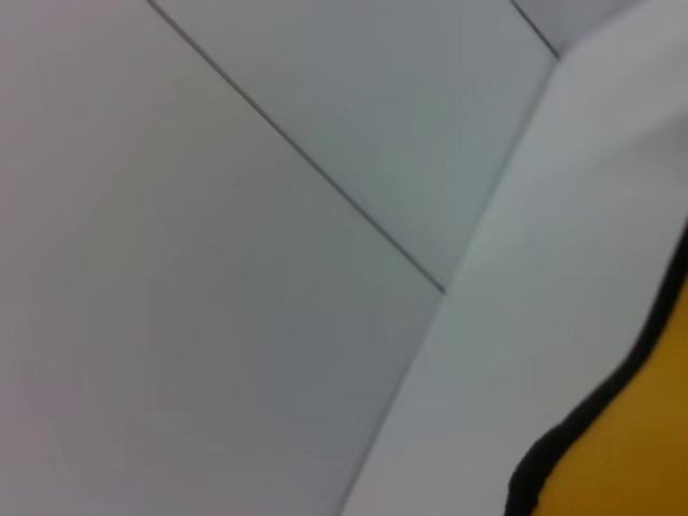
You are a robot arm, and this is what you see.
depth to the spot at pixel (440,183): 24in.
depth at the spot at pixel (36,270): 16in.
closest between the spot at pixel (45,198) and the spot at pixel (288,72): The spot at pixel (45,198).
the spot at pixel (354,298) or the spot at pixel (477,496) farther away: The spot at pixel (354,298).
measured distance the spot at pixel (45,198) to the spot at pixel (354,298): 10in.
estimated depth of the spot at pixel (467,44): 26in.
